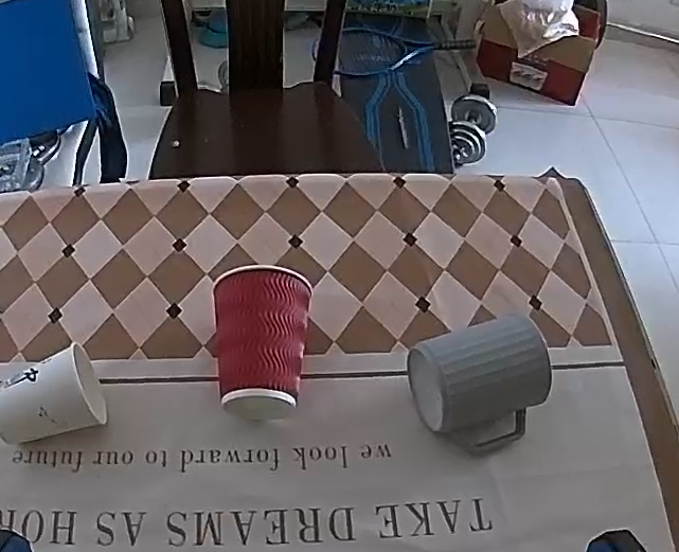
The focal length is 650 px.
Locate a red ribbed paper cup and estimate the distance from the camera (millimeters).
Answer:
(262, 341), 519 millimeters

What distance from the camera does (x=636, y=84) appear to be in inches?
91.88

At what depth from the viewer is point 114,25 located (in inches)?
87.83

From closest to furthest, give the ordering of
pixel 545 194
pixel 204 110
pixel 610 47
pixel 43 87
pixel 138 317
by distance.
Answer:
pixel 138 317
pixel 545 194
pixel 43 87
pixel 204 110
pixel 610 47

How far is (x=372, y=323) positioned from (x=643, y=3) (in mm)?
2582

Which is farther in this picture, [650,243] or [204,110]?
[650,243]

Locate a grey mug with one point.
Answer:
(479, 384)

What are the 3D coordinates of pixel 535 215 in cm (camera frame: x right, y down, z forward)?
(22.7, -7.3, 73.4)

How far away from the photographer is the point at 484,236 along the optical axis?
70.4 centimetres

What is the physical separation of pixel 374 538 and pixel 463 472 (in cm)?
9.8

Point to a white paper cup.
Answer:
[47,408]

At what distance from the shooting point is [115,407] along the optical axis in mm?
543

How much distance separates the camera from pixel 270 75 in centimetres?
136.6

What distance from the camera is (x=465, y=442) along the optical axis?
54.7 centimetres

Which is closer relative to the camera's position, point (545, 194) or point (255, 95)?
point (545, 194)

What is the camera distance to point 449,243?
693 millimetres

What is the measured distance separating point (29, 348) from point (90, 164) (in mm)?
784

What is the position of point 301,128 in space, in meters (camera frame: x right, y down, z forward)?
(-0.077, -0.306, 1.329)

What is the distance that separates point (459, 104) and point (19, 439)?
169.8cm

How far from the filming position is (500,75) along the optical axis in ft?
7.178
